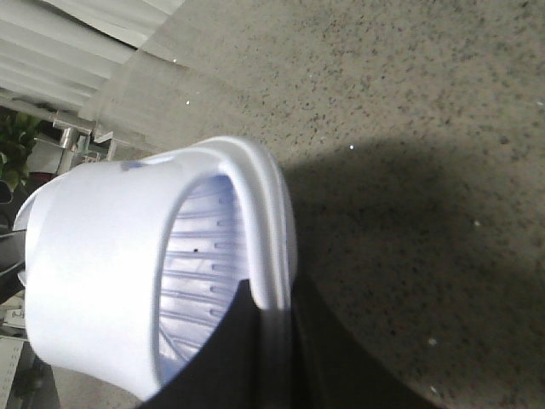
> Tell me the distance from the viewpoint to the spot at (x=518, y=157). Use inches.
About 6.0 in
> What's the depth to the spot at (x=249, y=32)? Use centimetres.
About 39.8 cm
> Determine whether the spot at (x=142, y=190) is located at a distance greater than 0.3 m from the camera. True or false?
False
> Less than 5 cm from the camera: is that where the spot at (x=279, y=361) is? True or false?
False
